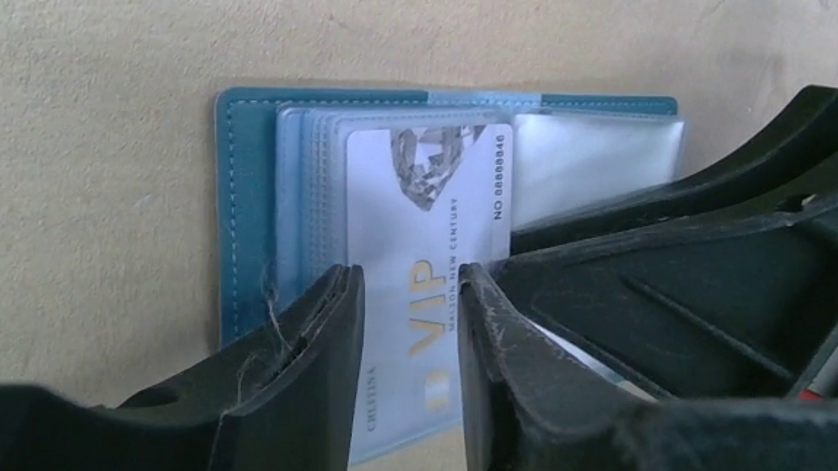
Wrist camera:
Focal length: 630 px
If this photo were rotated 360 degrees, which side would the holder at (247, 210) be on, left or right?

left

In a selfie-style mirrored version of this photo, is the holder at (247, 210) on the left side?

no

